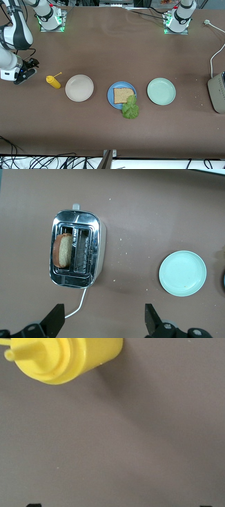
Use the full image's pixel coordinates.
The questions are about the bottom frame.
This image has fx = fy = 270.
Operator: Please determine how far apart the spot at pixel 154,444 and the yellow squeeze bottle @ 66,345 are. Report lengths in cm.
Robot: About 19.7 cm.
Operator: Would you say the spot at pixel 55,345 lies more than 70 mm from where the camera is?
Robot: Yes.
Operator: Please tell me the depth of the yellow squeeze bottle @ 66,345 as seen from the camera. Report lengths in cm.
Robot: Its depth is about 15.9 cm.
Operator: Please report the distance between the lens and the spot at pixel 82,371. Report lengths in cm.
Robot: The camera is 18.2 cm from the spot at pixel 82,371.
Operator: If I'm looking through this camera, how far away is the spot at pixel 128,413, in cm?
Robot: It's about 32.0 cm away.
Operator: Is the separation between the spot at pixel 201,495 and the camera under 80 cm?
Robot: Yes.
